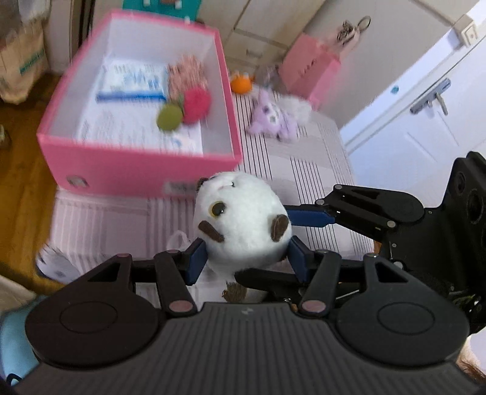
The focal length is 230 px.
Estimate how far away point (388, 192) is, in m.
0.173
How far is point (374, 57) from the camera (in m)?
0.640
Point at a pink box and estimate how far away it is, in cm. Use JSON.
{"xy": [85, 167], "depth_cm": 18.0}
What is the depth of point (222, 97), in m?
0.290
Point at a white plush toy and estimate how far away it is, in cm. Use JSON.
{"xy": [242, 221], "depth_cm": 13.8}
